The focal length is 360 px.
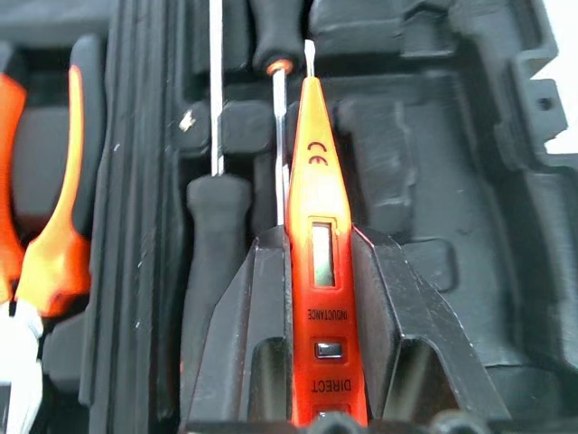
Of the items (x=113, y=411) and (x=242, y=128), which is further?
(x=242, y=128)

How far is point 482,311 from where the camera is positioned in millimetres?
115

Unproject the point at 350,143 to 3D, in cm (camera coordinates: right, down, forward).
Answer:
(2.0, -2.5, 11.5)

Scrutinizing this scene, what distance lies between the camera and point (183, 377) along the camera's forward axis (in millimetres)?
95

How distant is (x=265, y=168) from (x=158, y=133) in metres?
0.04

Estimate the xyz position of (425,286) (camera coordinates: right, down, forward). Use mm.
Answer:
(27, 13, 69)

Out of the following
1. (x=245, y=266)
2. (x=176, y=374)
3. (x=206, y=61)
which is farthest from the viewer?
(x=206, y=61)

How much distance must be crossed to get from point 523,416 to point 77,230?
0.476 ft

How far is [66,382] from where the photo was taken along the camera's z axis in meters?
0.10

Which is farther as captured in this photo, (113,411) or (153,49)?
(153,49)

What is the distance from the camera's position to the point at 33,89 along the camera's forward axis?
133mm

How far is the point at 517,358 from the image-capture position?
112mm

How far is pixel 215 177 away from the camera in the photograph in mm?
111

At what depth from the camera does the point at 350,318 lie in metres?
0.08

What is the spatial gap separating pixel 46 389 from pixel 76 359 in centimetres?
1.4

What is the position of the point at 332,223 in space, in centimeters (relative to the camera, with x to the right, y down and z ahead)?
(1.1, 0.1, 9.0)

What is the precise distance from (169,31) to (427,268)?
0.398ft

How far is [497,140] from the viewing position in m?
0.12

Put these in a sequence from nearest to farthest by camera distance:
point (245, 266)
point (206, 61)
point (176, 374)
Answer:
point (245, 266)
point (176, 374)
point (206, 61)

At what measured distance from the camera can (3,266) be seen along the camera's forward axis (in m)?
0.11

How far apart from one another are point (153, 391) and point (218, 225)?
0.05 meters

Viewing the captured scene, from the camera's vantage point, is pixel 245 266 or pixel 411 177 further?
pixel 411 177

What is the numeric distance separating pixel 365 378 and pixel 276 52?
4.18 inches
